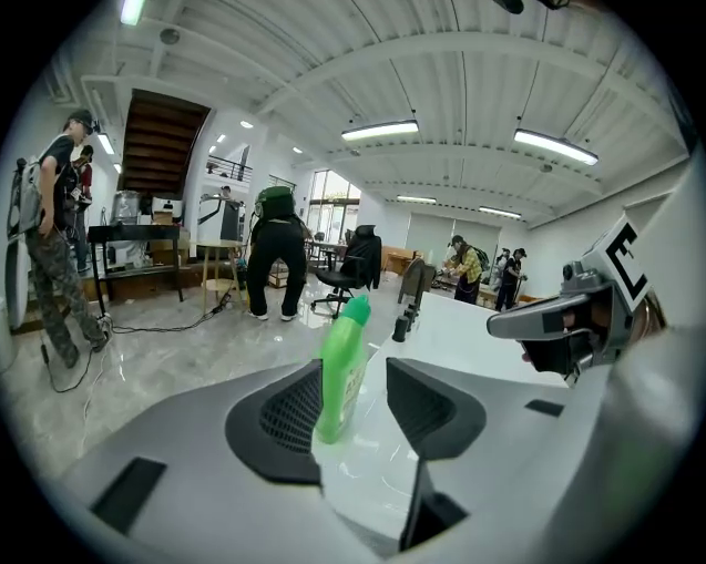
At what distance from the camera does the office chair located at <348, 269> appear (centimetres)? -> 201.6 centimetres.
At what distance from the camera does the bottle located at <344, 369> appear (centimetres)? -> 17.0 centimetres.
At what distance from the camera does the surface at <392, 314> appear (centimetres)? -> 219.7 centimetres.
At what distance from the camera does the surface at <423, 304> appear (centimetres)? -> 109.8 centimetres.
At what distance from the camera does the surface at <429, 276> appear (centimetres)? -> 242.0 centimetres.
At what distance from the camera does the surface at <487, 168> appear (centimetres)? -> 221.7 centimetres.
